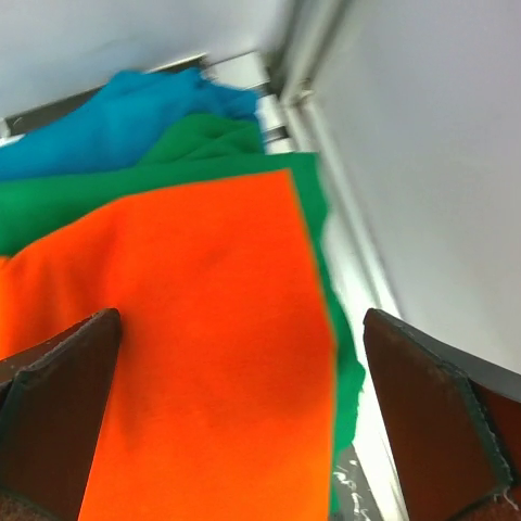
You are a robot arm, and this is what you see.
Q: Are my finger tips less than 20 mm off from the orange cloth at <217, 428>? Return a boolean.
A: false
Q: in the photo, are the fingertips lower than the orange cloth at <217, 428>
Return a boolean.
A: false
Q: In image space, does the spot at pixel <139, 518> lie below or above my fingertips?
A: below
